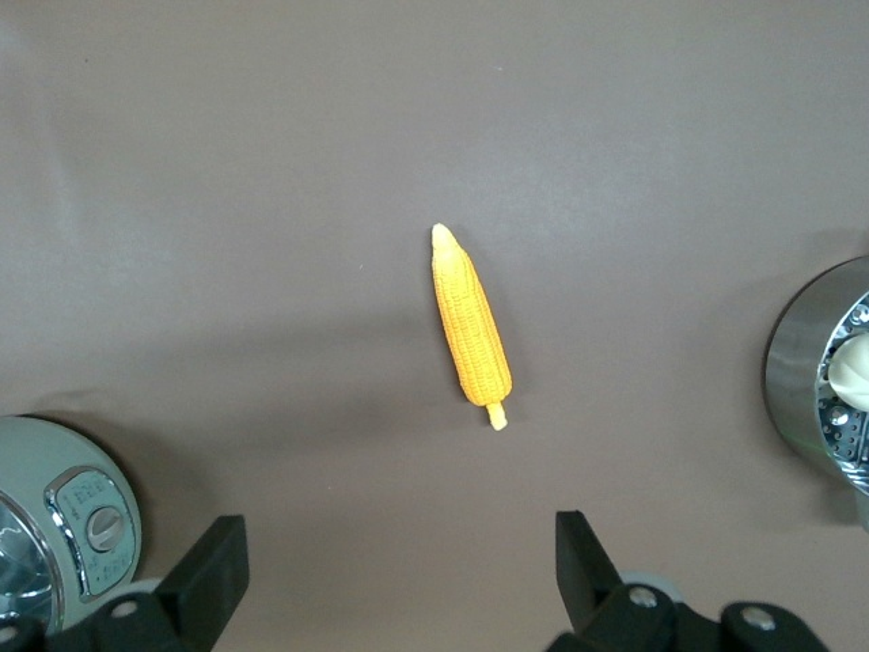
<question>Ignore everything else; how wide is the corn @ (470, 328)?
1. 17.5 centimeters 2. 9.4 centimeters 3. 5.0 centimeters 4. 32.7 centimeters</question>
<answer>3</answer>
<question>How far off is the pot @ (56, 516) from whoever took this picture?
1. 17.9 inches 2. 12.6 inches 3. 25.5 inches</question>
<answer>1</answer>
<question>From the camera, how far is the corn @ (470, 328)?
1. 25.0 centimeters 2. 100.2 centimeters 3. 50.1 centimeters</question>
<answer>3</answer>
